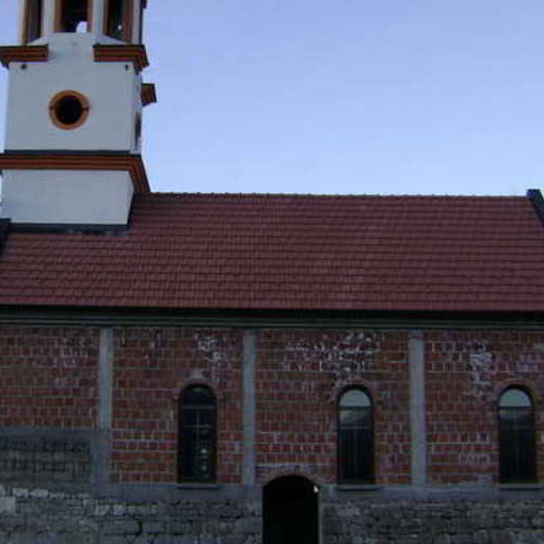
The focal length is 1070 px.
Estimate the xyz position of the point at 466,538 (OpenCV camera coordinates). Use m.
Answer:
(3.58, 4.90, 19.96)

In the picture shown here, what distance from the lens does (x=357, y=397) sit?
67.5 ft

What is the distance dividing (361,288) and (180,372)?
392cm

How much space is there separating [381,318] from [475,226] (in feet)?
12.4

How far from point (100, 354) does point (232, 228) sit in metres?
4.18

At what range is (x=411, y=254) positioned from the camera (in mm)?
22107

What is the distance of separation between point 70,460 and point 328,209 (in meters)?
7.83

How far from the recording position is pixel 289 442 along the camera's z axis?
20235 mm

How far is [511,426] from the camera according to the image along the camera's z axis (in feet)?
67.7

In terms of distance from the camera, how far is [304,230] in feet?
74.6

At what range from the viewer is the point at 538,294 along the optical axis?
69.5 ft

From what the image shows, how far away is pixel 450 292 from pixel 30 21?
36.4 ft

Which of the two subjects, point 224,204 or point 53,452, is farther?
point 224,204

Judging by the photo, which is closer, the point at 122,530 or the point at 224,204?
the point at 122,530

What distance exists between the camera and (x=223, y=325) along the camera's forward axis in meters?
20.6

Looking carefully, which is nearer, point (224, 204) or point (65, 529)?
point (65, 529)

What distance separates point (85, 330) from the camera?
20514 mm

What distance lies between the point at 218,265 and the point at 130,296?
6.52ft

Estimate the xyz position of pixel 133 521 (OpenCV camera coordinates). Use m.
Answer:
(-2.55, 4.60, 19.73)

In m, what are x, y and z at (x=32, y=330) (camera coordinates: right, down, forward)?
(-4.63, 1.12, 20.47)

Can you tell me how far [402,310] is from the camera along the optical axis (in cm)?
2064
